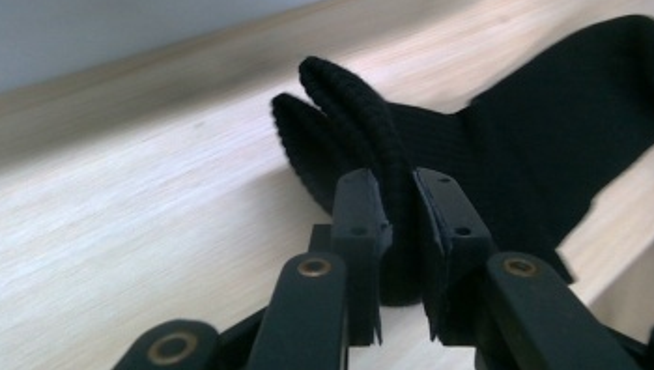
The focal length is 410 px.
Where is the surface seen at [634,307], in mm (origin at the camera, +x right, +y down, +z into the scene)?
(247, 99, 310)

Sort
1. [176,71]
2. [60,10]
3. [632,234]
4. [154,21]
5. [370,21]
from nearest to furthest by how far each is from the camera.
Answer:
1. [60,10]
2. [154,21]
3. [176,71]
4. [370,21]
5. [632,234]

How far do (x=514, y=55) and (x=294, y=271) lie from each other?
20.4cm

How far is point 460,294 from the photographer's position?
0.077 meters

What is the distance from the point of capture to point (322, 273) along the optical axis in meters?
0.069

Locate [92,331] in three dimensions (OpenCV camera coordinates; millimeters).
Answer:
(-78, 49, 140)

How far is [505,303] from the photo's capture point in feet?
0.200

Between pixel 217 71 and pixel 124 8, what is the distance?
0.047 m

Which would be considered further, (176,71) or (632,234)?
(632,234)

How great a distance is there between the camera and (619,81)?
215 millimetres

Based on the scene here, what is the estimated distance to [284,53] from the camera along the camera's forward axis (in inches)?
7.07

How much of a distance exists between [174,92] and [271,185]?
0.053 m

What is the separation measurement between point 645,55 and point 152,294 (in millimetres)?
270

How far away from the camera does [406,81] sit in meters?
0.194

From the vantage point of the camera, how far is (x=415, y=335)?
0.558 feet

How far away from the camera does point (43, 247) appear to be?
14.1 centimetres

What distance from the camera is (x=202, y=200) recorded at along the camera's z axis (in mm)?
158

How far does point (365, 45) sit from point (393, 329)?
5.09 inches

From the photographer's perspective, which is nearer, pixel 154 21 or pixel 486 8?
pixel 154 21

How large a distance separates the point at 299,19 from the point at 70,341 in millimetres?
153

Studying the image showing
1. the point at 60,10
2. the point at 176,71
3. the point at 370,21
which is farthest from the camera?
the point at 370,21

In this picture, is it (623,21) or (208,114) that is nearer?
(208,114)

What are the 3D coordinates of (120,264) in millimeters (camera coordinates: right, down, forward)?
(-72, 28, 146)
